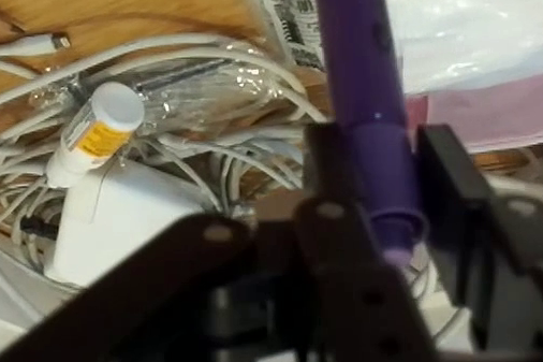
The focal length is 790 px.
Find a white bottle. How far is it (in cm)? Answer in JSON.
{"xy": [106, 121], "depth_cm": 34.1}
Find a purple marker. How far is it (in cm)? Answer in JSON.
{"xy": [354, 23], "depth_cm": 17.6}
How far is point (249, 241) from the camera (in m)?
0.119
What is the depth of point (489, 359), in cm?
9.6
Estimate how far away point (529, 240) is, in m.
0.118
